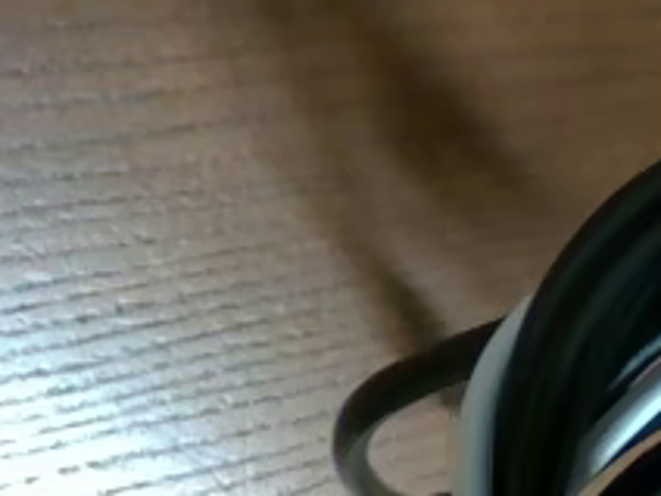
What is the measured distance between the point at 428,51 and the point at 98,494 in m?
0.096

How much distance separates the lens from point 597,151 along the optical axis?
193 mm

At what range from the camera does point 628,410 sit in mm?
91

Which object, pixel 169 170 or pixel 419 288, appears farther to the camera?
pixel 419 288

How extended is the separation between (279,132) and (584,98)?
58 mm

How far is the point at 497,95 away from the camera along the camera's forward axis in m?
0.184

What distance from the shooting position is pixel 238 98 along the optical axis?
17.1 centimetres

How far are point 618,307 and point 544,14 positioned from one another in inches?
4.09

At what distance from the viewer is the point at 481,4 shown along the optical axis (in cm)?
17.7

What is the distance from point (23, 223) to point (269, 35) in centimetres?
4.7

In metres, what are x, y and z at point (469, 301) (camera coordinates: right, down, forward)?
(0.027, 0.010, 0.196)

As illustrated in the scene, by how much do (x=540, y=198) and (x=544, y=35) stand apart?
3.1 centimetres

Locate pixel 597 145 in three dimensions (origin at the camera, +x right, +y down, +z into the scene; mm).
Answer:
(52, -20, 193)

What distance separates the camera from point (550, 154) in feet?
0.626

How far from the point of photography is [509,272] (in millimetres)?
196

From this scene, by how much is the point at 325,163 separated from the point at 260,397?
0.146 ft

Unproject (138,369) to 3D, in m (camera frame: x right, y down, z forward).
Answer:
(-0.031, 0.021, 0.181)

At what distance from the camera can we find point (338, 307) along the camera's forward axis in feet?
0.618

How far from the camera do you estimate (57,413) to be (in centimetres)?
18.0
